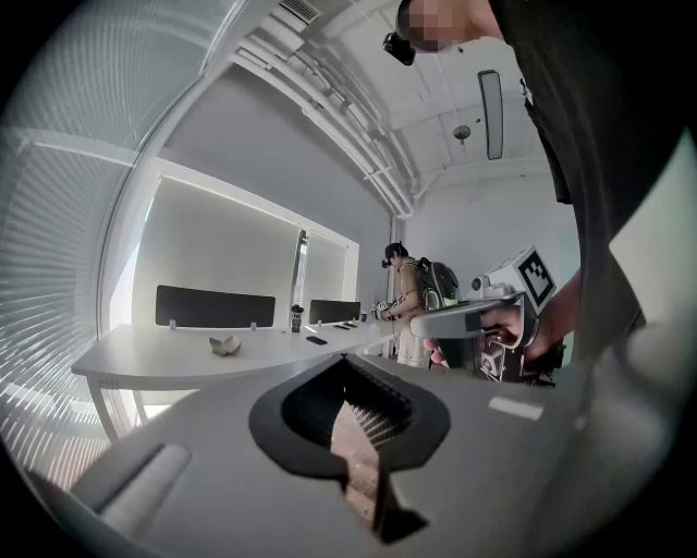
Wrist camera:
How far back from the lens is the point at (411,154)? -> about 253.4 centimetres
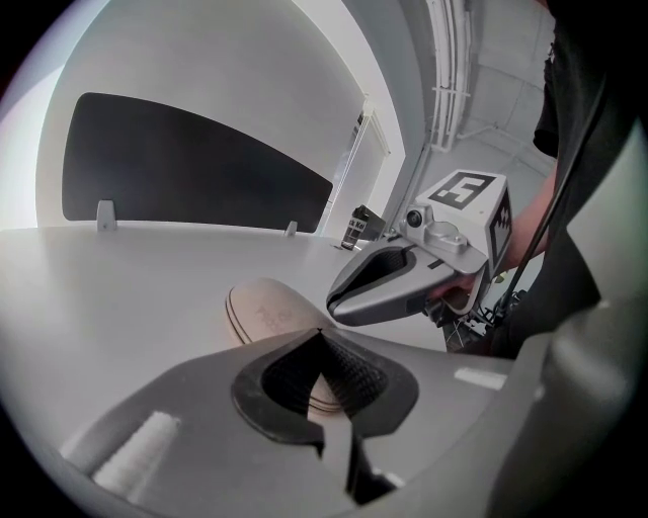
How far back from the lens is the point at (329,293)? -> about 13.5 centimetres
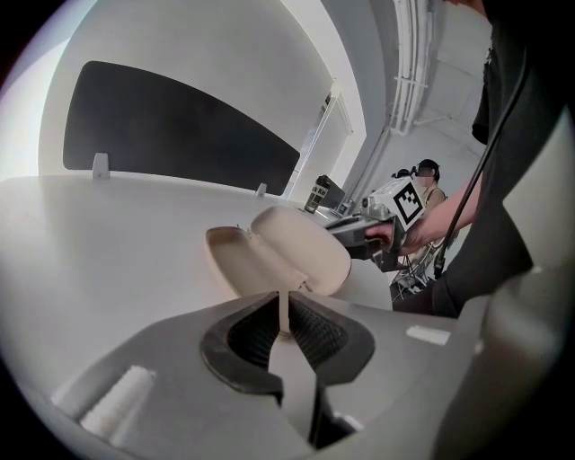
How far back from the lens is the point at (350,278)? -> about 27.2 centimetres
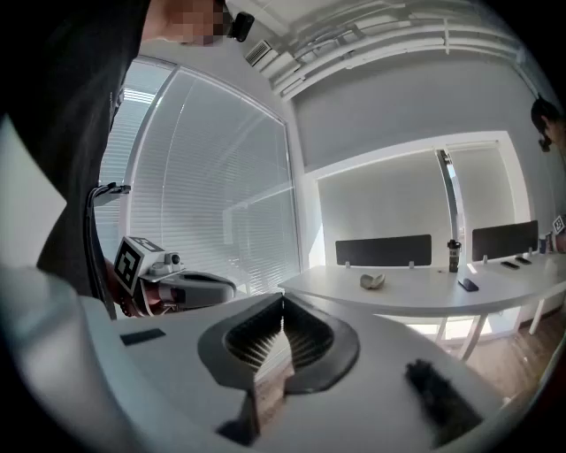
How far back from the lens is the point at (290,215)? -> about 120.6 centimetres
